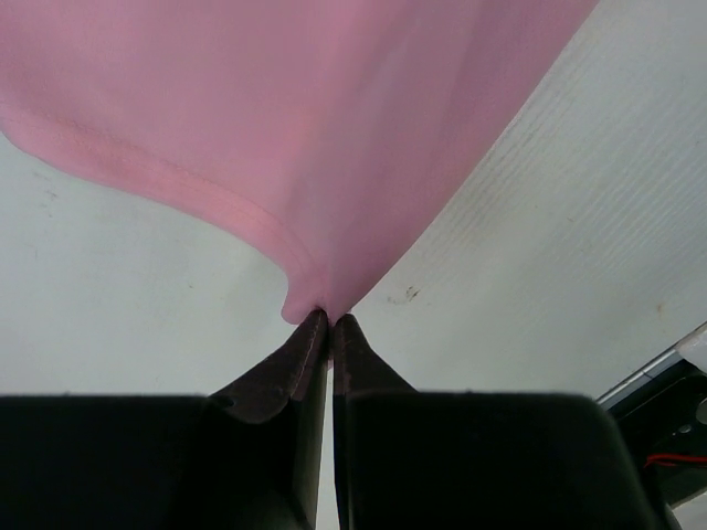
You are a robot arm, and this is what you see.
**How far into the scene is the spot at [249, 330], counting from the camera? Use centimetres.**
24.9 centimetres

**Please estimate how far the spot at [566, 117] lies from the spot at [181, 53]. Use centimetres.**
15.5 centimetres

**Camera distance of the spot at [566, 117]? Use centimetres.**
17.1 centimetres

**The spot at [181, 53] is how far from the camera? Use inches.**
6.7 inches

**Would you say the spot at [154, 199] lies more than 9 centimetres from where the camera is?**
yep

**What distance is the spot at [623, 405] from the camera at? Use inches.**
10.3 inches

